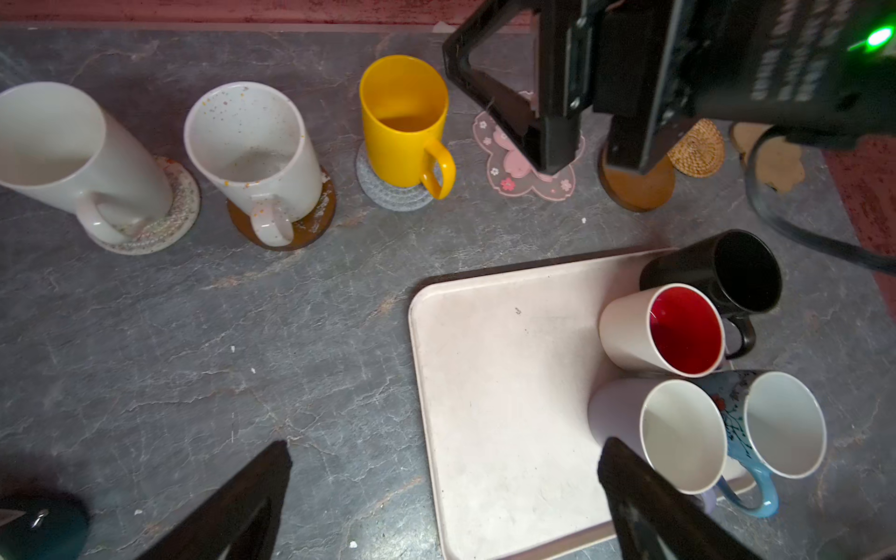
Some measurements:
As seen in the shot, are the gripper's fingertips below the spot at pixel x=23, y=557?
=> No.
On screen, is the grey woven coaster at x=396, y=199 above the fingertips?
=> Yes.
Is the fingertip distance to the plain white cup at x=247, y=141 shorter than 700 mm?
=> yes
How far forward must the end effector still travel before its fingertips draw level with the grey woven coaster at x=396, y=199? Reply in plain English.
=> The gripper's remaining advance to be level with the grey woven coaster at x=396, y=199 is 308 mm.
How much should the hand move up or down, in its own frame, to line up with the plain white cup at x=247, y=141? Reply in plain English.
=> The up/down move of the end effector in its own frame that lines it up with the plain white cup at x=247, y=141 is 60 mm up.
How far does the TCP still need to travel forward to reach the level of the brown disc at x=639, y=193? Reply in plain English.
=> Looking down the gripper's axis, the fingertips are behind the brown disc at x=639, y=193 by 361 mm.
